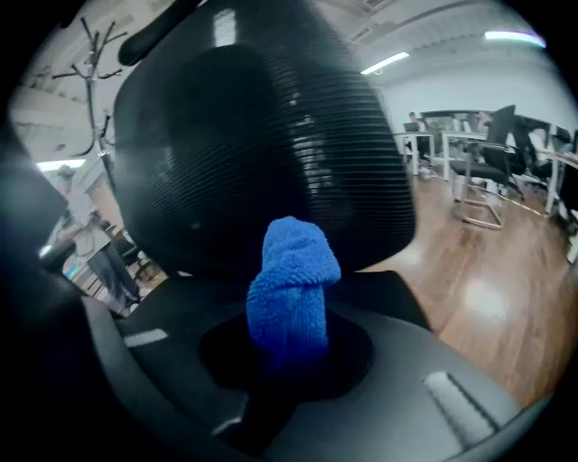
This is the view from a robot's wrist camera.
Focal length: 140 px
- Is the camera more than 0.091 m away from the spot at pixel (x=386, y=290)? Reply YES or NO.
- YES
